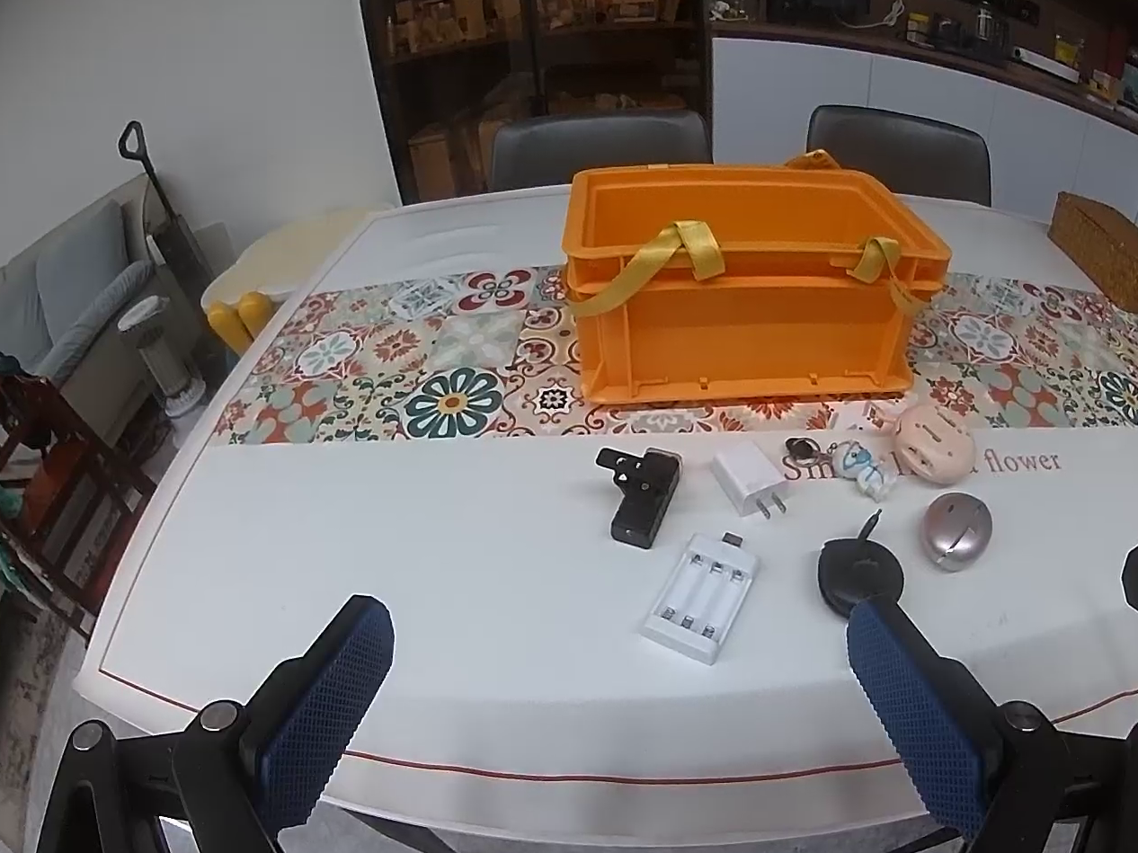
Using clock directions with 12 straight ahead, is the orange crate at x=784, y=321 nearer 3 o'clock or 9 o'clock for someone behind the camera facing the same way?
3 o'clock
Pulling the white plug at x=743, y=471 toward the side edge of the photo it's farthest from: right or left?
left
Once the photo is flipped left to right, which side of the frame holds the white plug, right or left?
left
